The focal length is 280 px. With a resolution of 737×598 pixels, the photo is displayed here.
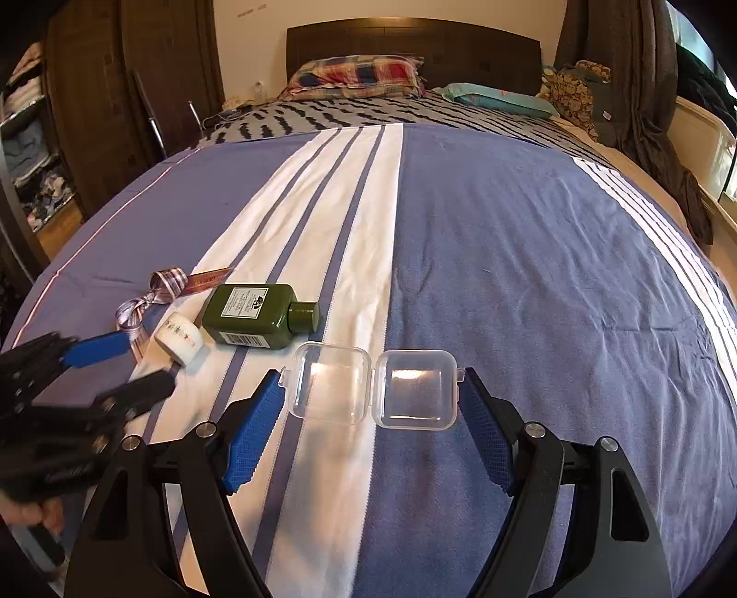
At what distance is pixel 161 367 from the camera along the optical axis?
17.2 cm

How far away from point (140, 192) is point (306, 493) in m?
0.685

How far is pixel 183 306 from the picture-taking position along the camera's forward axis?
0.214m

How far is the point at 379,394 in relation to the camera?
11.6cm

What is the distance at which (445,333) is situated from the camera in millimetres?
182

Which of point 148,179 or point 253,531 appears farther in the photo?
point 148,179

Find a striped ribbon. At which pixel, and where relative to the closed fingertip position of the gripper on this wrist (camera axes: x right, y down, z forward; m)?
[152, 294], offset (-0.197, -0.044, 0.075)

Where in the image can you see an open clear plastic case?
[372, 394]

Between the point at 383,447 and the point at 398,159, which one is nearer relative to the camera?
the point at 383,447

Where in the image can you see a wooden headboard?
(414,41)

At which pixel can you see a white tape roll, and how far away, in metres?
(180, 338), 0.159 metres

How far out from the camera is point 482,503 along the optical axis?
10.6 centimetres

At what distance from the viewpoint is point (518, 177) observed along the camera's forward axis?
0.369m

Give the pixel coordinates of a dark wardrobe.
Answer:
(115, 106)

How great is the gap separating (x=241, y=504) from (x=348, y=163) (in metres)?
0.436

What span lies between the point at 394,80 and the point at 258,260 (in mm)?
1182

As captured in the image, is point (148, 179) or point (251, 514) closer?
point (251, 514)

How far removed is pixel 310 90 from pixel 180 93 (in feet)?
2.727

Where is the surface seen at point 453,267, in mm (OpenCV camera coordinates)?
(70, -29, 225)

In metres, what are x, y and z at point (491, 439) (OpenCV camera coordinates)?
(0.037, 0.041, 0.073)

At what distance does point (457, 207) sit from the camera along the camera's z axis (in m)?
0.294

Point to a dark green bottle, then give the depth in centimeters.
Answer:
(258, 315), 17.0 centimeters

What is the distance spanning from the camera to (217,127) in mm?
1113
